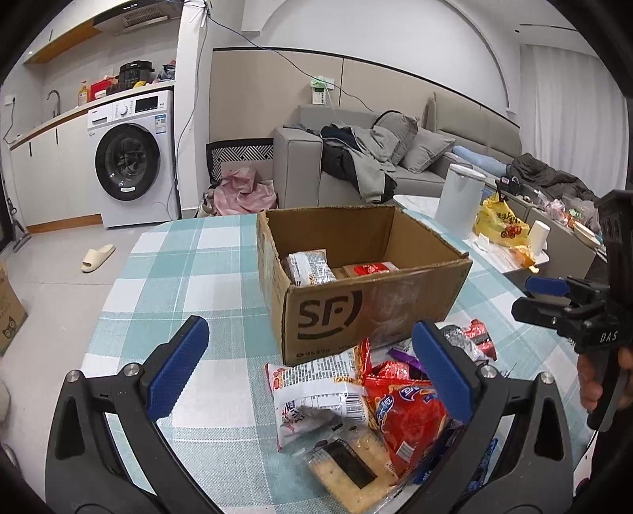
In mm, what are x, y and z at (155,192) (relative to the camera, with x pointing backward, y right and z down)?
(-1237, -933, -336)

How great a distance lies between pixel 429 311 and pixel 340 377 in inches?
4.99

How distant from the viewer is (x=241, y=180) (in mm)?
1697

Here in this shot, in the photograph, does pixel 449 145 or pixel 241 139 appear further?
pixel 241 139

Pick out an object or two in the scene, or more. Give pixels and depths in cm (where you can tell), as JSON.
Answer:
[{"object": "red-and-white packet", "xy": [370, 270]}, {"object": "cracker pack", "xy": [352, 471]}, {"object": "washing machine", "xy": [131, 162], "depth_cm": 112.0}, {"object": "white noodle bag", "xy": [317, 391], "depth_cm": 15.4}, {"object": "open cardboard box", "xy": [368, 308], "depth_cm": 19.5}, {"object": "teal checked cloth", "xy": [190, 276], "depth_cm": 32.0}]

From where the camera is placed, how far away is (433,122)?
174.6cm

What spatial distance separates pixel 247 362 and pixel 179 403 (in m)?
0.08

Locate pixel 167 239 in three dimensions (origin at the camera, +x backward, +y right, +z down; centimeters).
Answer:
(-40.3, -26.6, -1.7)

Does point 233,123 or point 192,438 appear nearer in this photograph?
point 192,438

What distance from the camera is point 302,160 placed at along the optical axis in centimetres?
119.6

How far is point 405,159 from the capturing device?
5.089 feet

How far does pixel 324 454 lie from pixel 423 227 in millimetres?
272

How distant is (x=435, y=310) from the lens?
234 mm

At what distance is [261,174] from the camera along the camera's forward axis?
1840mm

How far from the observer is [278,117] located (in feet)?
5.44

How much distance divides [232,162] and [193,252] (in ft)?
5.17

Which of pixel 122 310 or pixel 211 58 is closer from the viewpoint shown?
pixel 122 310

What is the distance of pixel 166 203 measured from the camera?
130.0 cm
